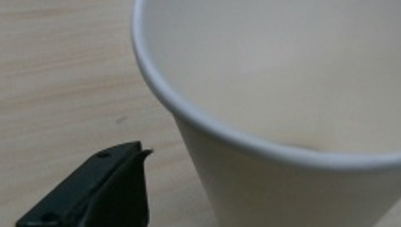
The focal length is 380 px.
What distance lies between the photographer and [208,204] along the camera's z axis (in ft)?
0.50

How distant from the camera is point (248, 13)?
4.32 inches

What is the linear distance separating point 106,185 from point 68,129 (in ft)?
0.37

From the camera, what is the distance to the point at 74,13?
24.3cm

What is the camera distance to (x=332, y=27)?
11.2cm

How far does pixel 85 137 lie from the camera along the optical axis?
0.591 ft

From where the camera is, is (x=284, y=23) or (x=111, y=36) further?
(x=111, y=36)

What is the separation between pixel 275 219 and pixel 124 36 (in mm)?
178

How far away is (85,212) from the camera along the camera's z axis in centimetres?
7.3

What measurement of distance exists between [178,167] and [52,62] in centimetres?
9.7

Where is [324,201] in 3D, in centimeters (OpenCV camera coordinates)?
(2.0, 1.4, 5.8)

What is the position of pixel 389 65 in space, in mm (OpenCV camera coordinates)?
(54, -14, 104)

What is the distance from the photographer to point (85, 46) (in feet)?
0.73

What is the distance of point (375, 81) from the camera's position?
0.361 feet

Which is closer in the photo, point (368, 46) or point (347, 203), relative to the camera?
point (347, 203)

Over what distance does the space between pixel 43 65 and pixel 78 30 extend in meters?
0.03

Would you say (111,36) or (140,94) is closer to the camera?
(140,94)
